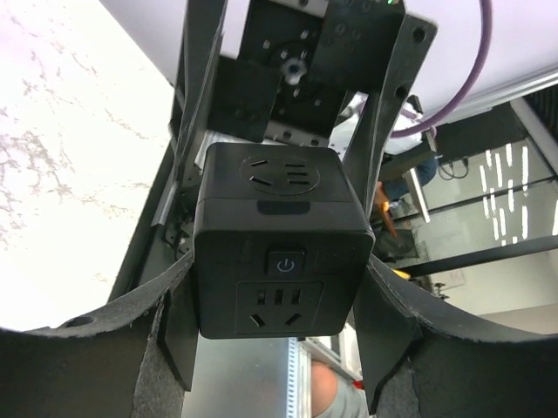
Operator: What's the actual width across the black socket cube at (283, 239)? In meters, please. Number only.
Robot: 0.056
